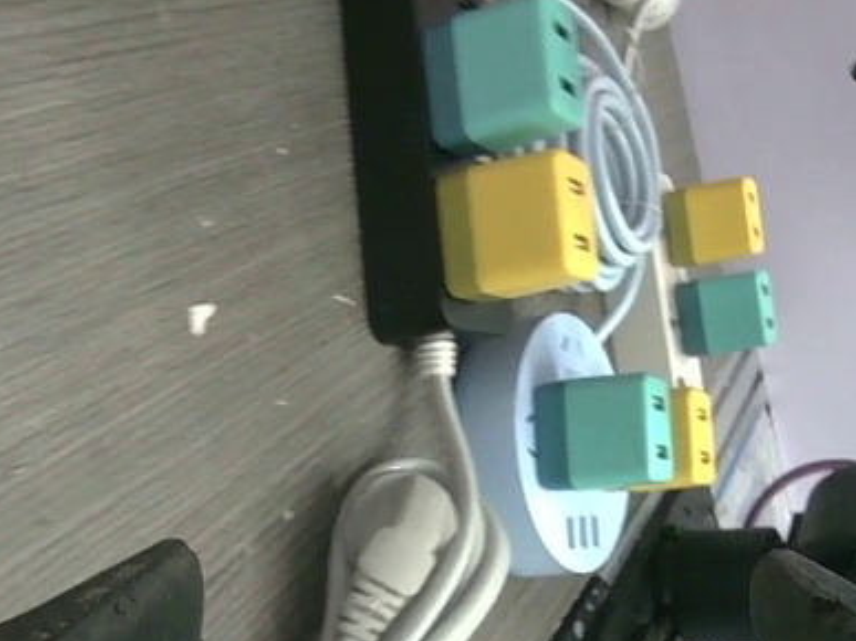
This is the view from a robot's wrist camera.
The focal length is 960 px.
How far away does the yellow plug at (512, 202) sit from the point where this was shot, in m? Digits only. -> 0.298
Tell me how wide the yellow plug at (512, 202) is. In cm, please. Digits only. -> 4.9
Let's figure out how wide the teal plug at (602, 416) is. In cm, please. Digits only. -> 5.0
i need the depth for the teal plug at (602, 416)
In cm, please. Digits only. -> 34.9
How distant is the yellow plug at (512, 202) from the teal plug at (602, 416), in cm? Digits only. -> 8.9
